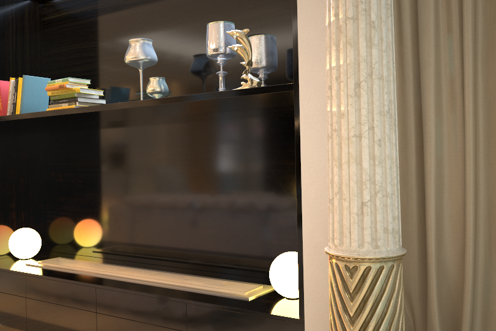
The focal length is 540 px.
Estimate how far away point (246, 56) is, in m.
2.442
